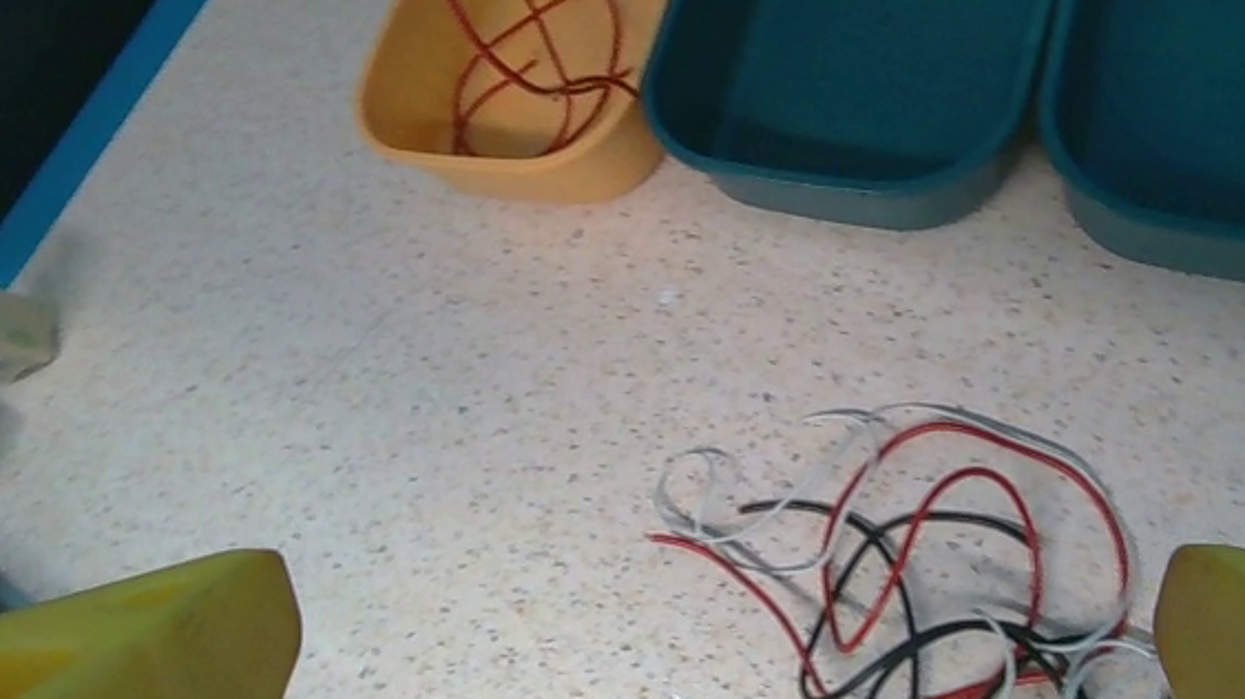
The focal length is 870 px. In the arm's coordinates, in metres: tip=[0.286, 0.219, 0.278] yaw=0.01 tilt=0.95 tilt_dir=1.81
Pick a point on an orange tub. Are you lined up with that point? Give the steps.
Orange tub: at (534, 164)
Spot straight below the gripper: (937, 662)
Gap right in the picture ≈ -0.146 m
Gap up in the picture ≈ 0.201 m
Picture right, in the arm's axes = (cos(yaw), sin(yaw)) = (cos(0.01), sin(0.01)) = (1.000, 0.010)
Picture up, in the arm's axes = (-sin(yaw), cos(yaw)) = (-0.010, 1.000)
Move = gap right × picture right + gap up × picture up = -0.146 × (1.000, 0.010) + 0.201 × (-0.010, 1.000) = (-0.148, 0.200) m
New position = tip + move = (0.286, 0.219) + (-0.148, 0.200) = (0.138, 0.419) m
Length of the move = √((-0.148)² + 0.200²) = 0.249 m
Lined up (within 0.02 m)? 0.249 ≥ 0.02, so no
